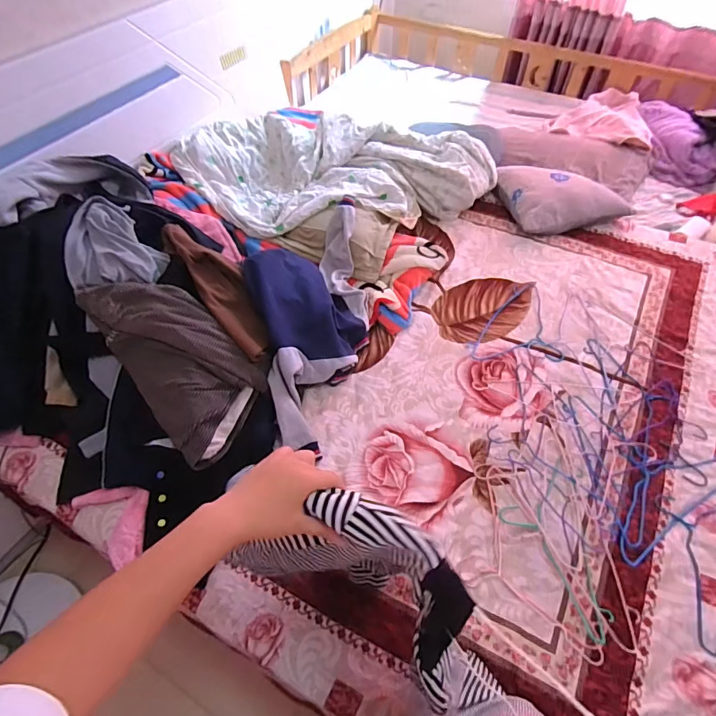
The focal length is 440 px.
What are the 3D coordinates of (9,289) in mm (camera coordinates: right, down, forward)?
(-883, -174, 1121)

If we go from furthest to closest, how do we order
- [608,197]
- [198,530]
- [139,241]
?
[608,197]
[139,241]
[198,530]

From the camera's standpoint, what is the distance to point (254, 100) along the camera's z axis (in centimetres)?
191.1

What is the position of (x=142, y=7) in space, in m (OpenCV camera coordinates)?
(-0.687, -1.118, 1.413)

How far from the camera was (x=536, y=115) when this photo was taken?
7.558 feet

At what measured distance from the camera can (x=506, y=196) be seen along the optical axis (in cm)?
168.0

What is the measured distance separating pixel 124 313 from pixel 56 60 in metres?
0.860

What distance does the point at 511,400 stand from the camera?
3.938 ft

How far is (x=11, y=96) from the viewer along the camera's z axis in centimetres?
124.3

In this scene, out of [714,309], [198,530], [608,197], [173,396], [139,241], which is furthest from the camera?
[608,197]

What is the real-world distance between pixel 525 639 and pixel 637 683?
212mm

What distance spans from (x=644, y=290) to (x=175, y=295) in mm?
1440

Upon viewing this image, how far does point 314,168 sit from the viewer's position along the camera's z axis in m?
1.586

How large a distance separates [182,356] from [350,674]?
75.5 centimetres

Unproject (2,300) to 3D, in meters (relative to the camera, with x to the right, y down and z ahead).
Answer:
(-0.904, -0.146, 1.127)

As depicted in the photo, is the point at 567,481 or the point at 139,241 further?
the point at 139,241

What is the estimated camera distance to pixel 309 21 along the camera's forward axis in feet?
7.115

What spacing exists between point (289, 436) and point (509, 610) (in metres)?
0.595

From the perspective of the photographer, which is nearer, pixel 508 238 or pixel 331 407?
pixel 331 407

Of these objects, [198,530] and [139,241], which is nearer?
[198,530]

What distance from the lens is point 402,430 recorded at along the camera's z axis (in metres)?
1.132

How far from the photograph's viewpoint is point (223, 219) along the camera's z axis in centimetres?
151.0

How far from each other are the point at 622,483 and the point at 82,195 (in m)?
1.570
